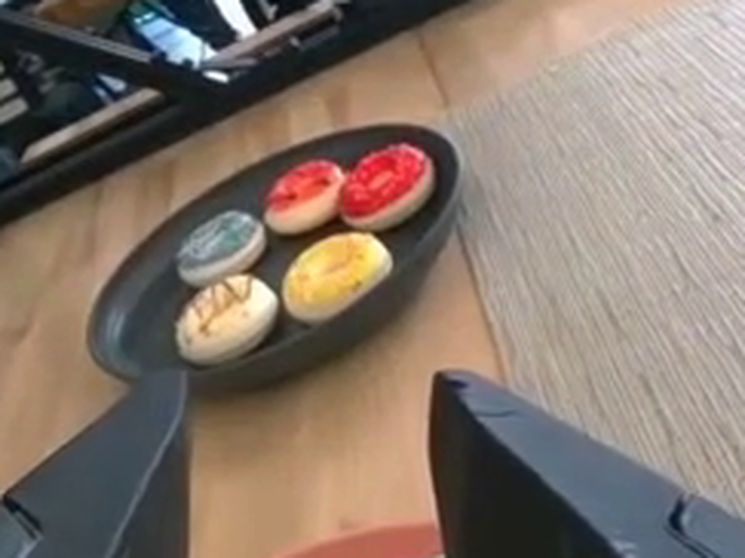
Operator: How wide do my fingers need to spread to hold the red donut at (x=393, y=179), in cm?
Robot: 5cm.
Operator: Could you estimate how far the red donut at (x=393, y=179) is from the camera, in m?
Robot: 0.48m.
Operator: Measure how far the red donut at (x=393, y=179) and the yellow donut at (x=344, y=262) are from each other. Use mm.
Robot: 61mm.
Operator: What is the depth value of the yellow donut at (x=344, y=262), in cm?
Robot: 44cm.
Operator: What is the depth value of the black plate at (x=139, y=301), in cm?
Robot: 52cm.
